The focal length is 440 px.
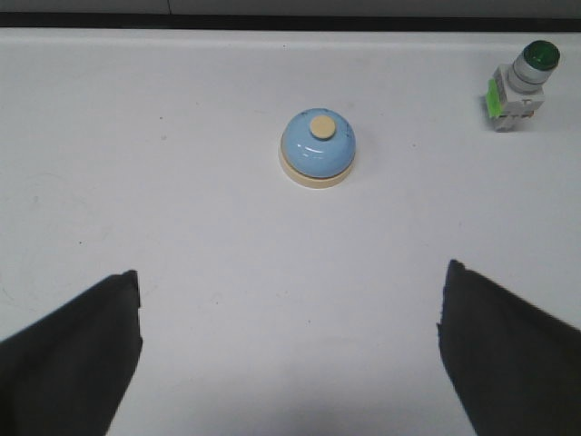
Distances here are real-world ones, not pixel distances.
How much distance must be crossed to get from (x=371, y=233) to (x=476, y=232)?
3.28 inches

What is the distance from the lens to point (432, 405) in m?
0.301

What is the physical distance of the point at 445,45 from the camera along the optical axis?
433mm

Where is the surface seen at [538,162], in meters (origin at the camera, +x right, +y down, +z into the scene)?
(0.212, -0.031, 0.385)

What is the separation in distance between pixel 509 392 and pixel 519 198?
12.98 inches

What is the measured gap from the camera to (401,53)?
42.6cm

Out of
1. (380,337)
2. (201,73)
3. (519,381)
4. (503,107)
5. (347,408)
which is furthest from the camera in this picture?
(201,73)

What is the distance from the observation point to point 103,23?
1.360 ft

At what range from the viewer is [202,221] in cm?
34.5

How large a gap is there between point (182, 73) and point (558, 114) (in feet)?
1.120

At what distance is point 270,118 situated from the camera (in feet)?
1.272

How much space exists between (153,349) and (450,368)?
0.834 feet

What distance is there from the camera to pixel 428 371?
310 millimetres

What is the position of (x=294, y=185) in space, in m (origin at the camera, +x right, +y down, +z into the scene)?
(0.003, -0.010, 0.363)

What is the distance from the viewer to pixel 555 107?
1.345 ft

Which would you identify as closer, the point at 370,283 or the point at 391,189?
the point at 370,283

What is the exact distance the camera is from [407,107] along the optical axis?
1.316 feet

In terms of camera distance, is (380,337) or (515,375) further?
(380,337)

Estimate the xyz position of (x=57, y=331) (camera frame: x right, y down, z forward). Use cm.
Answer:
(-3.9, 2.2, 7.5)

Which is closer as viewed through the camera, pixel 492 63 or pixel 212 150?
pixel 212 150

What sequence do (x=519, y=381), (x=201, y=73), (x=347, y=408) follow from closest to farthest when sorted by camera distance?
1. (x=519, y=381)
2. (x=347, y=408)
3. (x=201, y=73)

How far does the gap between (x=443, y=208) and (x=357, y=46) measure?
176 mm

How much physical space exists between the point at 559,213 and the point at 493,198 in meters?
0.054
